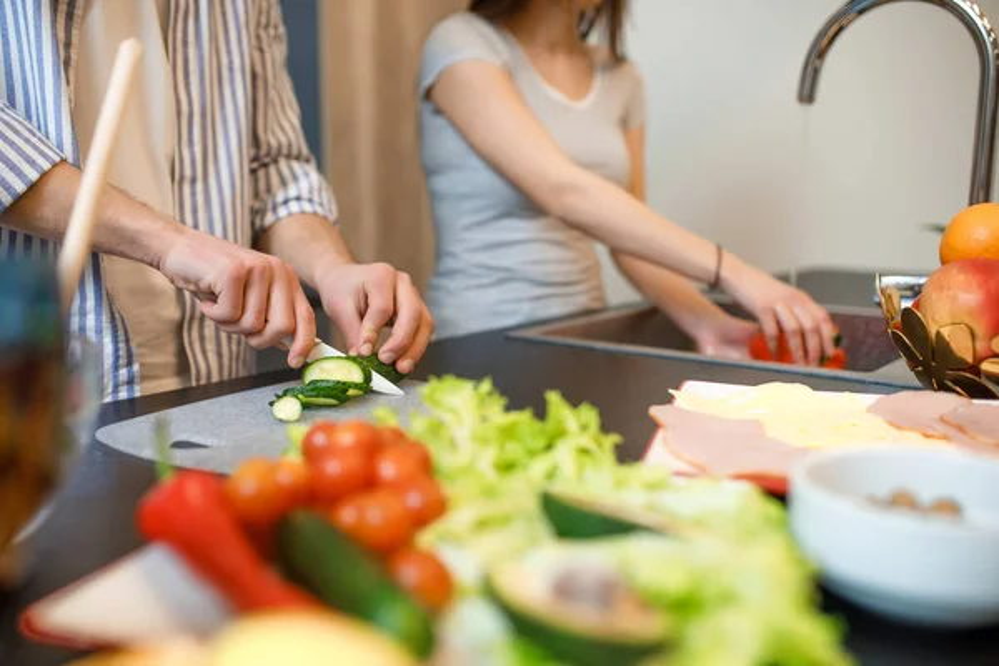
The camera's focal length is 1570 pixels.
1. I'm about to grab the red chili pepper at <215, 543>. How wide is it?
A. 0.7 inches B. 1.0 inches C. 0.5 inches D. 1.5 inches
D
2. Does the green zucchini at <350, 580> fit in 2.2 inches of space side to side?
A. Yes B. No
A
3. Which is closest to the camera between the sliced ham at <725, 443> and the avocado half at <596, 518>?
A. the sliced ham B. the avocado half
B
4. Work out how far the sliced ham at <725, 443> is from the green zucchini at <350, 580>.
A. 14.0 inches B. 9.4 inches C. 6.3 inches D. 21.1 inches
D
